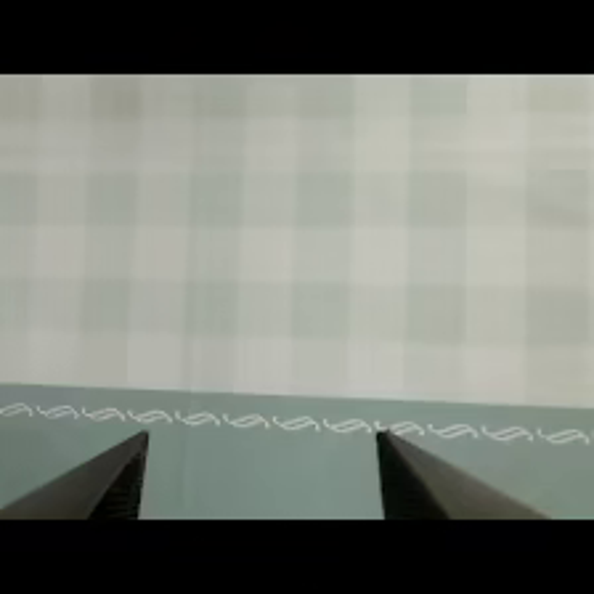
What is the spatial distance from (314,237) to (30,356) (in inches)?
8.85

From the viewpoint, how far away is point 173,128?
1.457 ft

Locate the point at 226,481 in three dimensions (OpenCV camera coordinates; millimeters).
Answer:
(-21, 105, 421)

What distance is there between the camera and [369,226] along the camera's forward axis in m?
0.424

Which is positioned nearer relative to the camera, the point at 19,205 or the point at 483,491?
the point at 483,491

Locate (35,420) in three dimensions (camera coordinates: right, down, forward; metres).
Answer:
(-0.162, 0.066, 0.443)

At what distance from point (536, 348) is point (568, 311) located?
3.2cm

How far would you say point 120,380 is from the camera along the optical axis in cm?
43.8

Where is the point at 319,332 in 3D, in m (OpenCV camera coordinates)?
(0.043, 0.002, 0.423)

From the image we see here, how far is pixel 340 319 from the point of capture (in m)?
0.422

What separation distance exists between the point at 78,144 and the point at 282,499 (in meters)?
0.298

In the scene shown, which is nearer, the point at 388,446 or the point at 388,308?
the point at 388,446

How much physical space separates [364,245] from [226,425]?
6.25 inches

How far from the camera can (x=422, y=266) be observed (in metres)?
0.417

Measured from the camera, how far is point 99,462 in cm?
16.5

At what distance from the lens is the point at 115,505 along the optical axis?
6.37 inches

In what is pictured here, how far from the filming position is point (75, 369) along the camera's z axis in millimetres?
442

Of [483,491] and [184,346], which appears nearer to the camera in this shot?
[483,491]

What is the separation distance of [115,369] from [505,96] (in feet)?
1.084

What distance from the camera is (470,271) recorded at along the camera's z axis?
0.413 meters

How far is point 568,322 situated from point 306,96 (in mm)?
237
